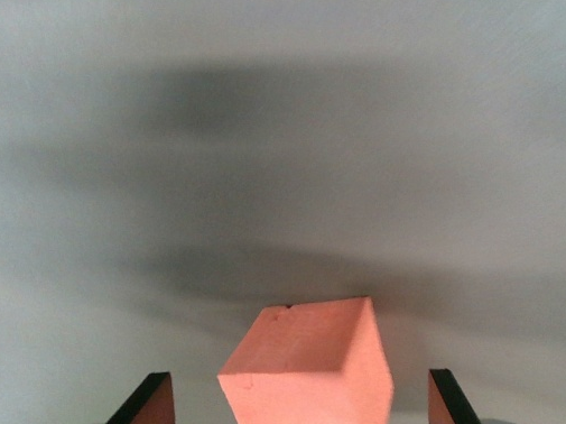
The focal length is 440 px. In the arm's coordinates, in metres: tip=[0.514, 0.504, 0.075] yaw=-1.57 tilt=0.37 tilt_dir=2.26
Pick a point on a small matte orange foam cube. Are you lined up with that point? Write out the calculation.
Small matte orange foam cube: at (306, 380)
Where the gripper would land: (335, 310)
Gap right in the image ~ -0.002 m
Gap up in the image ~ -0.009 m
Image right, in the arm's axes = (cos(yaw), sin(yaw)) = (cos(-1.57), sin(-1.57)) = (0.001, -1.000)
Image up, in the arm's axes = (-sin(yaw), cos(yaw)) = (1.000, 0.001)
Move = gap right * image right + gap up * image up = -0.002 * (0.001, -1.000) + (-0.009) * (1.000, 0.001) = (-0.009, 0.002) m
Target = tip + move = (0.514, 0.504) + (-0.009, 0.002) = (0.505, 0.506) m
Length of the move = sqrt((-0.009)**2 + 0.002**2) = 0.009 m
Lined up (within 0.02 m)? 0.009 < 0.02, so yes
